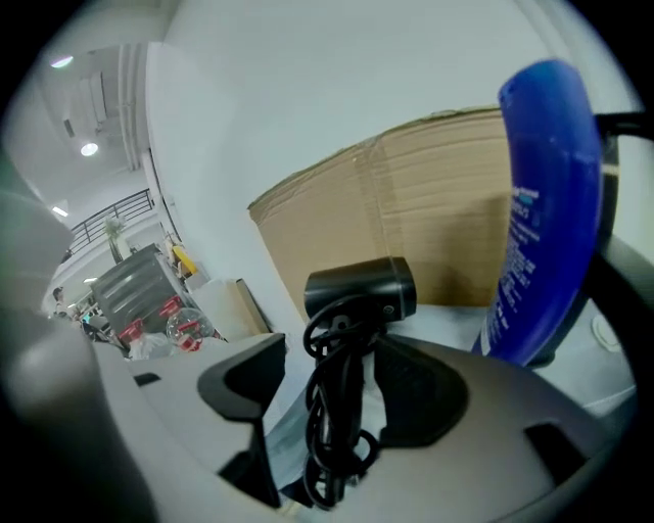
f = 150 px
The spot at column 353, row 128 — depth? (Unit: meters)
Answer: Approximately 0.150 meters
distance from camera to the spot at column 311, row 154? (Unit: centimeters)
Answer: Approximately 19.8 centimeters
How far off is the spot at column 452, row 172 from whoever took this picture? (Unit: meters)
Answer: Approximately 0.108 meters
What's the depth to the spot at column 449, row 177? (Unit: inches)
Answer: Approximately 4.4 inches
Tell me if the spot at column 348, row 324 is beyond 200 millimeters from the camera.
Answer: No
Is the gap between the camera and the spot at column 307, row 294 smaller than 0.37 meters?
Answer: Yes
